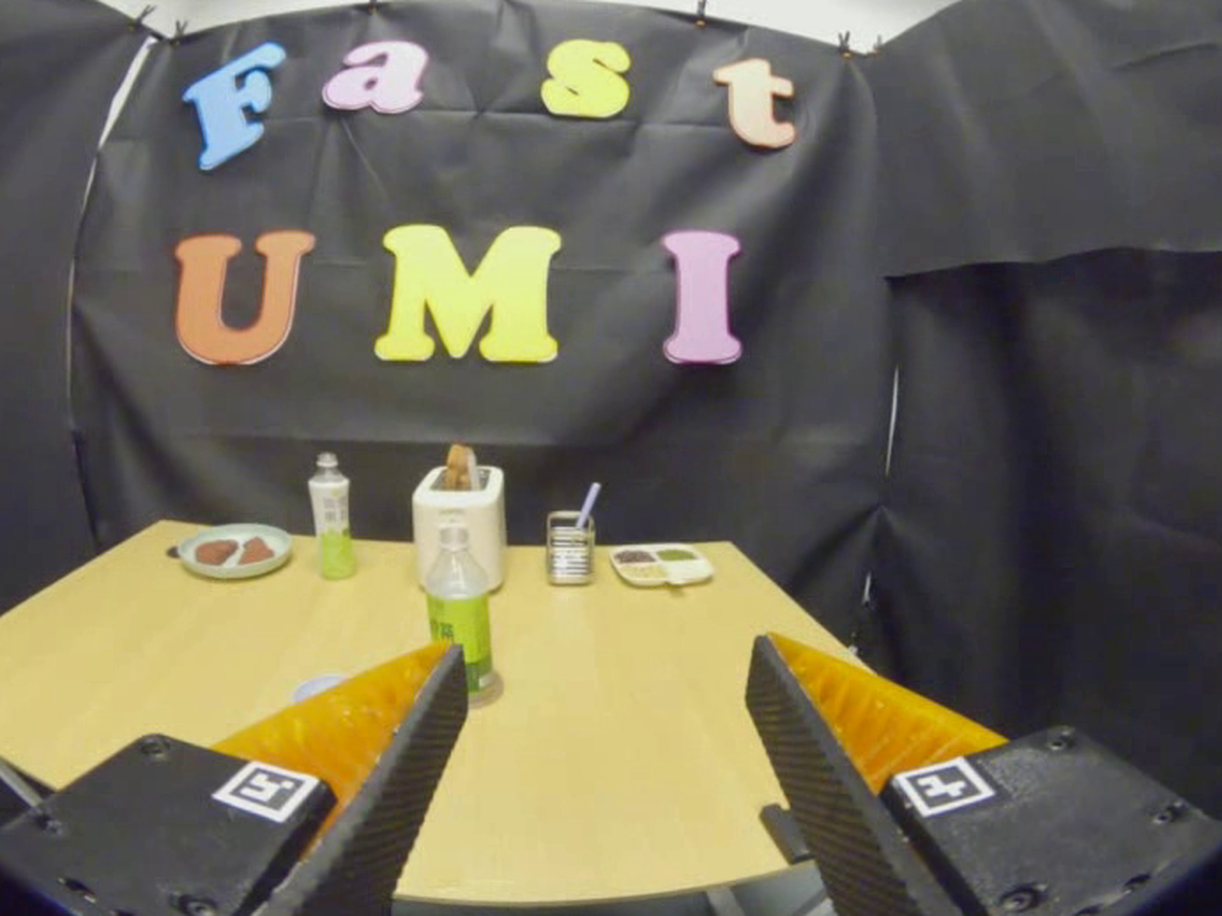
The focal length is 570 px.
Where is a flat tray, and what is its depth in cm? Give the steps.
Pixel: (662, 564)
Opposite edges: (612, 566), (711, 566)
Size in pixels = 711 - 612 = 99 px
True size ≈ 16.1 cm
Depth = focal length * true size / size in pixels = 570 * 16.1 / 99 = 92.7 cm
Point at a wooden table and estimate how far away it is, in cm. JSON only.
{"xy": [612, 784], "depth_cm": 38.9}
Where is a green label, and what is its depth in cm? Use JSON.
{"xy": [458, 610], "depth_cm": 51.5}
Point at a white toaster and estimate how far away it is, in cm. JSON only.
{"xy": [458, 515], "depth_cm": 75.1}
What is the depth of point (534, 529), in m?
1.083
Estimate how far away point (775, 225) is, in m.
1.070
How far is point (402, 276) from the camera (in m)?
1.010
